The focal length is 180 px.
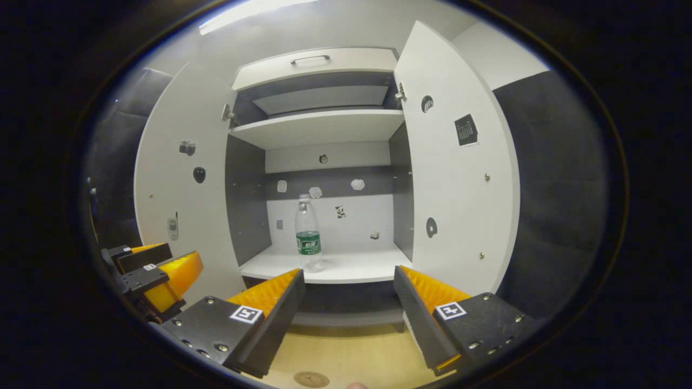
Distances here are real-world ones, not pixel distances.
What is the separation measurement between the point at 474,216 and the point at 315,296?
59.2 centimetres

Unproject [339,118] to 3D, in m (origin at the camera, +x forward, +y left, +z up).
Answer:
(0.404, 0.020, 0.236)

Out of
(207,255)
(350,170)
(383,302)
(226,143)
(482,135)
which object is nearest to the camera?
(482,135)

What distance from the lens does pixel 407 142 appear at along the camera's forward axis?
1.385ft

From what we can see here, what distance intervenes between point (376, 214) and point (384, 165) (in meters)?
0.217

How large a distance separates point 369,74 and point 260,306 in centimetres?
58.4

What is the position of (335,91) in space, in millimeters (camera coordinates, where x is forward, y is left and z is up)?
(499, 40, 429)

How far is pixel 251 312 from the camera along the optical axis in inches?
2.46

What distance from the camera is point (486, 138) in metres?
0.131

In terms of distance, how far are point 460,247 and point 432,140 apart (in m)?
0.206

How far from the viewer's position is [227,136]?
1.201ft

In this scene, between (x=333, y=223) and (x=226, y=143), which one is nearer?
(x=226, y=143)

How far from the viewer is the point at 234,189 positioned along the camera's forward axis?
1.380ft

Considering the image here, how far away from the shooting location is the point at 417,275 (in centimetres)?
12.0

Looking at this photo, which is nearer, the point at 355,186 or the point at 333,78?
the point at 333,78

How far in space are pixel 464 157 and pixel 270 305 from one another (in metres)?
0.263

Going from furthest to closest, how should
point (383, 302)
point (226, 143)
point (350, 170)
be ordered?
1. point (350, 170)
2. point (383, 302)
3. point (226, 143)

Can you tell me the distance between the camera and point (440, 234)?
259mm

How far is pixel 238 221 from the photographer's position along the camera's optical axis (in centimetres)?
42.5

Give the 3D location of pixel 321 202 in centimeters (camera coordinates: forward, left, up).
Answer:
(64.3, 9.6, -1.7)

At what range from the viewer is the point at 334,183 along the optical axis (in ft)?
2.108

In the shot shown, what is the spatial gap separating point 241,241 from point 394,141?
618mm

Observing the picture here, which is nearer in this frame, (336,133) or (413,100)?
(413,100)
